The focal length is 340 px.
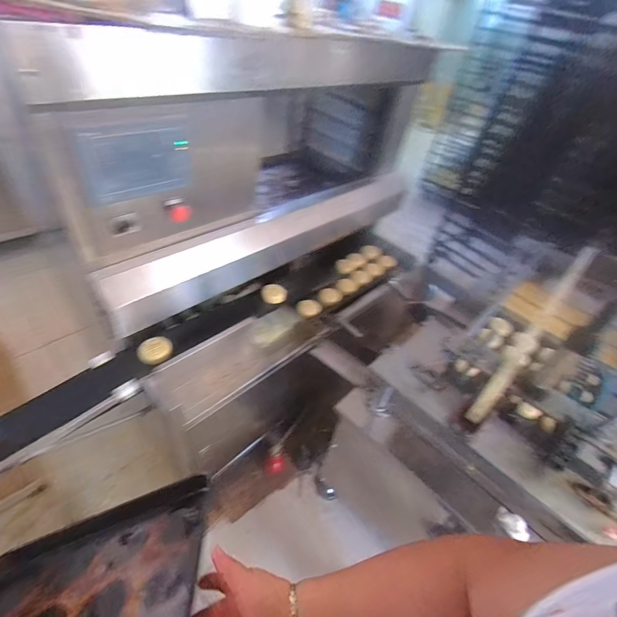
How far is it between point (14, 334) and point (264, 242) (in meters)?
1.35

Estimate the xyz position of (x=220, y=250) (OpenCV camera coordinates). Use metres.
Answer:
(-0.322, -0.213, 1.257)

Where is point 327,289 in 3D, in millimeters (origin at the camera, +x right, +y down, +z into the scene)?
(71, -71, 1291)

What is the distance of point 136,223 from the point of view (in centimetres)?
77.3

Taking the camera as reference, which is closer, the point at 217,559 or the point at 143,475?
the point at 217,559

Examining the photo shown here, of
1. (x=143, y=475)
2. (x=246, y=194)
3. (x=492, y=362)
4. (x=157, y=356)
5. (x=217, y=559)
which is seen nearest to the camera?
(x=217, y=559)

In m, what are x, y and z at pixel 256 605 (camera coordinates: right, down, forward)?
(-0.059, 0.338, 0.389)

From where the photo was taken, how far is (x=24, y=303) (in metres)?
1.73

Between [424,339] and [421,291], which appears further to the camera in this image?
[421,291]

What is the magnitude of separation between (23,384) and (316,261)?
1412mm

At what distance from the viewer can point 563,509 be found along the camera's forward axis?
0.61 metres

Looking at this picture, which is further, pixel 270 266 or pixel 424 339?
pixel 424 339

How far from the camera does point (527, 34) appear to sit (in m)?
2.06

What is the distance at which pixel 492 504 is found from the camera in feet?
2.70

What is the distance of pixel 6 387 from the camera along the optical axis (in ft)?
4.94

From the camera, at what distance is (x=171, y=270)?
122.6cm

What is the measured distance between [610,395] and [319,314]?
994 mm

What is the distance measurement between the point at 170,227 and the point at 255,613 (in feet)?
2.56

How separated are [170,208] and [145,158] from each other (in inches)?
4.73

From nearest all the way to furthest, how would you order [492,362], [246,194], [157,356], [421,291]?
[492,362], [157,356], [246,194], [421,291]

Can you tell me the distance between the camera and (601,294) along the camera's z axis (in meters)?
1.31

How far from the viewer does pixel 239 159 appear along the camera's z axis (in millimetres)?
925

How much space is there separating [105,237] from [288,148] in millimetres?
1149
